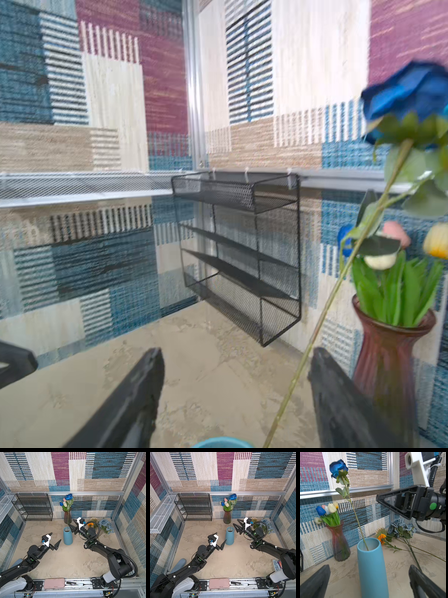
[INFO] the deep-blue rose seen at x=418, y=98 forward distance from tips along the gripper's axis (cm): 12.4
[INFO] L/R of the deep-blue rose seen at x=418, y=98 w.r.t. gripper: right
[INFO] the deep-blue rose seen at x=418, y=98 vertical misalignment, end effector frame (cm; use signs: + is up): 8.0
